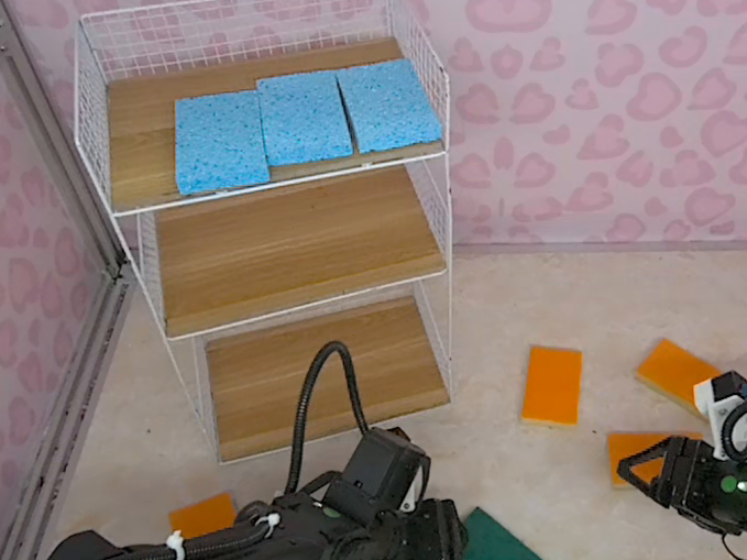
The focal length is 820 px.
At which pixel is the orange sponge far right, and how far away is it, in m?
(669, 366), 1.086 m
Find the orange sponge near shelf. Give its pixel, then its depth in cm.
(552, 377), 107.3 cm
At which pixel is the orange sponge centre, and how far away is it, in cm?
(647, 470), 81.5 cm
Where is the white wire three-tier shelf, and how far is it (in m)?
(278, 156), 0.718 m
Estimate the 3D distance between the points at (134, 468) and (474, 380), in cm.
43.6
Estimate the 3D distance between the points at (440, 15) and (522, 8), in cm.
9.8
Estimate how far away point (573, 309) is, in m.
1.158
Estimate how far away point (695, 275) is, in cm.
120.8
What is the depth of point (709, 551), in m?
0.930
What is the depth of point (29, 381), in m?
1.071
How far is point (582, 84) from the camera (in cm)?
106.4
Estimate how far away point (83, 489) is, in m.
1.002
